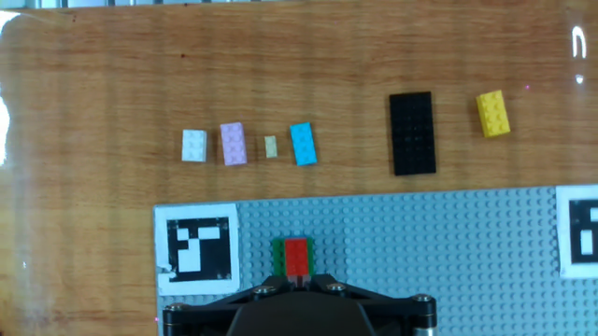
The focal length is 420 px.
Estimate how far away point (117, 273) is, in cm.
34.6
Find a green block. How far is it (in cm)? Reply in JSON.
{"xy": [277, 242], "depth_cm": 33.5}
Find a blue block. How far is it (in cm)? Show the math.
Location: (302, 136)
Endpoints: (299, 124), (307, 164)
Apparent span = sqrt((307 - 299)^2 + (164 - 124)^2) = 41 px
Actual span: about 3.2 cm
Depth = focal length * actual span / apparent span = 420 * 3.2 / 41 = 32.8 cm
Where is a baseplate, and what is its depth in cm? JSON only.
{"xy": [455, 245], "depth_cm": 33.4}
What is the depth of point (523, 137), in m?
0.333
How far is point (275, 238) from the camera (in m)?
0.341
